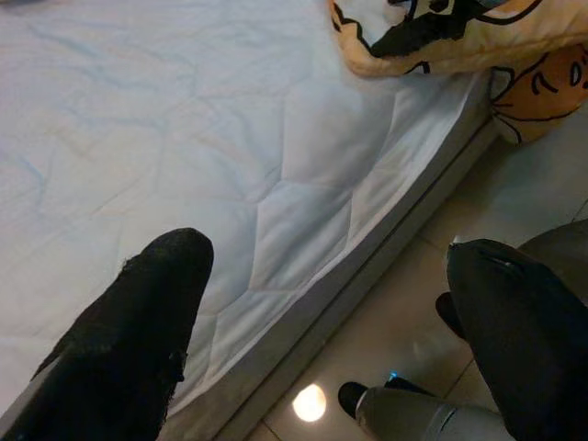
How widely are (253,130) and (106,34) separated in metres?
0.237

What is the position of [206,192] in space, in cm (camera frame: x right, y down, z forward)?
(-8.4, -2.8, 34.7)

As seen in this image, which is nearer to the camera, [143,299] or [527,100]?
[143,299]

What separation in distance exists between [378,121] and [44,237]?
0.338 meters

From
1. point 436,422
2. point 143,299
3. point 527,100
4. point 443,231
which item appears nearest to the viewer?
point 143,299

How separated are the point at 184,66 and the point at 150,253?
36.9cm

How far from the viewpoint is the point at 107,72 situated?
0.411m

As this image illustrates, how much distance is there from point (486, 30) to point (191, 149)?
0.320 m

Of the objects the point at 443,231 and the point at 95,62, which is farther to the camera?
the point at 443,231

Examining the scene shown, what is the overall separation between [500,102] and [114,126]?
0.525 meters

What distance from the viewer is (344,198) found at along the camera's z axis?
1.278 feet

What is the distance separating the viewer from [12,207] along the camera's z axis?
363 millimetres

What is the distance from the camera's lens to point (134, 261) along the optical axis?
81mm

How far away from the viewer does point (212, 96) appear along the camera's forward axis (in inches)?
14.82

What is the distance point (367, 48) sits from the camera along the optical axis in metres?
0.353

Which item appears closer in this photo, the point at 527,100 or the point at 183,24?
the point at 183,24

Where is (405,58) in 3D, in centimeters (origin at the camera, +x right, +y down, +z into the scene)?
(10.5, -16.0, 36.1)

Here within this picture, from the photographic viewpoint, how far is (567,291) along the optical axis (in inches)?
2.75

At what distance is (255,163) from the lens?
13.98 inches

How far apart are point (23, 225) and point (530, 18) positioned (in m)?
0.543

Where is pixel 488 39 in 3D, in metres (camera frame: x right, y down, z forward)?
(0.196, -0.190, 0.383)

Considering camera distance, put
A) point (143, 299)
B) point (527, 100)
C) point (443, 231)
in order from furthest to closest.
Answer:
point (443, 231) > point (527, 100) > point (143, 299)

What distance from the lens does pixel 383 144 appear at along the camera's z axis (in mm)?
394
